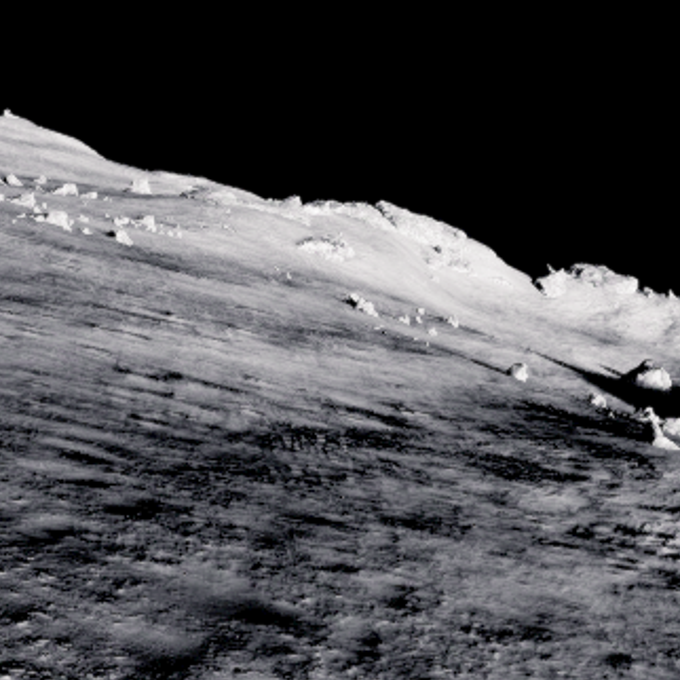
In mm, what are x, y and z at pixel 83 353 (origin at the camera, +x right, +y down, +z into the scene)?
(-7581, 502, 19937)

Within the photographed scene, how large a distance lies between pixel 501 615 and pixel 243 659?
4.77m

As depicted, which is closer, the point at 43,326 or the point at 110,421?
the point at 110,421

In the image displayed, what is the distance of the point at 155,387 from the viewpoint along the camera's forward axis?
18308 millimetres

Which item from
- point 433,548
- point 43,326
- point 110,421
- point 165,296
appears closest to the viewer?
point 433,548

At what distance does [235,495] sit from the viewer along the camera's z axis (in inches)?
462

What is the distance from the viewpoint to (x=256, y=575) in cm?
868

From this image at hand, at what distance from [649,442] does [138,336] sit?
23.5 metres

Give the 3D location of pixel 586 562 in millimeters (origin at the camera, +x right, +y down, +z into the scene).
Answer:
(5278, 4828, 14100)

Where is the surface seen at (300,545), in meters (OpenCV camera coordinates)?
(-0.61, 3.24, 10.20)

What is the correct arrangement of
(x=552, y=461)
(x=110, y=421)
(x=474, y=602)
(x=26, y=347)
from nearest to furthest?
(x=474, y=602)
(x=110, y=421)
(x=26, y=347)
(x=552, y=461)

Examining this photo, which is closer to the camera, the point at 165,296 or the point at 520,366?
the point at 165,296

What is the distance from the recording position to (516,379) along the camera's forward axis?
162ft

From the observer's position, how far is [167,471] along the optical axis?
11.9 m

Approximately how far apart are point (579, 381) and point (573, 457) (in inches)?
1817

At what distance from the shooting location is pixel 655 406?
2598 inches

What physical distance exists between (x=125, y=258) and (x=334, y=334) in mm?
18614

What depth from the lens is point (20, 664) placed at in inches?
212

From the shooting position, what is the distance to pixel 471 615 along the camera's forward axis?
9371 millimetres

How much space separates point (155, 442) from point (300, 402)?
887 centimetres

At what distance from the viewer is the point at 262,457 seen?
582 inches

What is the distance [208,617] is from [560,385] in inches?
2378
